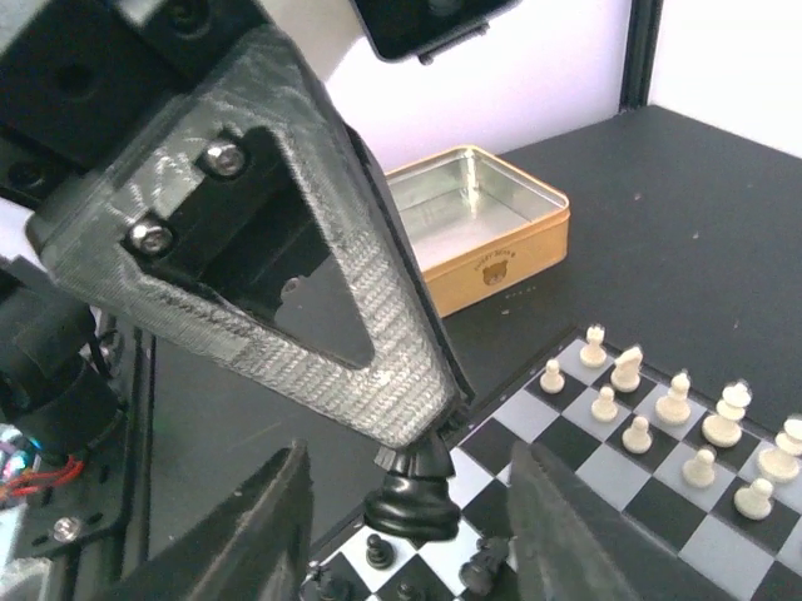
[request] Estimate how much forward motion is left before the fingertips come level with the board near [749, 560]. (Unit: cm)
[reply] Close to 9 centimetres.
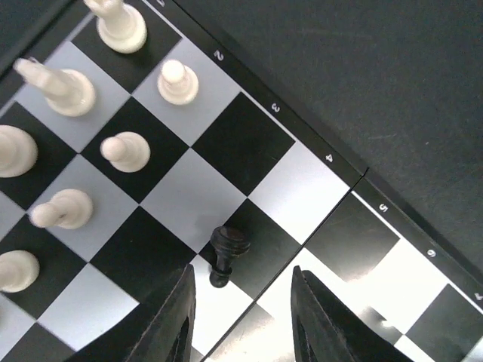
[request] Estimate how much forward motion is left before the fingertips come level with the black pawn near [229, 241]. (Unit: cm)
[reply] Close to 2 centimetres.
